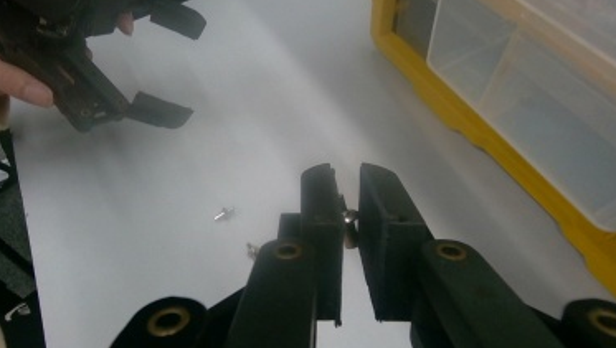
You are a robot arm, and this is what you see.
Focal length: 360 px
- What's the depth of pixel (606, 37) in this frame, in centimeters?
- 17.5 centimeters.
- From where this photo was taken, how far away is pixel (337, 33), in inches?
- 15.1 inches.
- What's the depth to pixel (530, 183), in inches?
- 10.1 inches.
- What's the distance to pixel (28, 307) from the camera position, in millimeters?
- 375 millimeters.
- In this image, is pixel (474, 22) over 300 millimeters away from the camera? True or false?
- False.
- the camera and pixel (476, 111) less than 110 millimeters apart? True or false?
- False.
